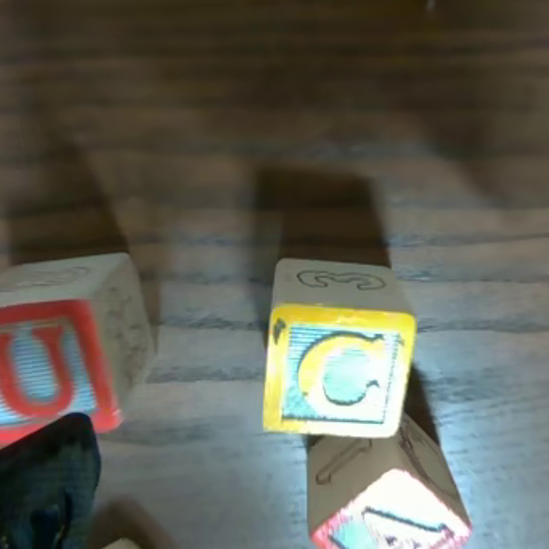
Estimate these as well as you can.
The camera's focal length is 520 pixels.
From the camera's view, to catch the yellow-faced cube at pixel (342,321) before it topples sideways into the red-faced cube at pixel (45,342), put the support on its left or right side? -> left
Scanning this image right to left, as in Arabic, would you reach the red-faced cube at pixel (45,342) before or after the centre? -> after
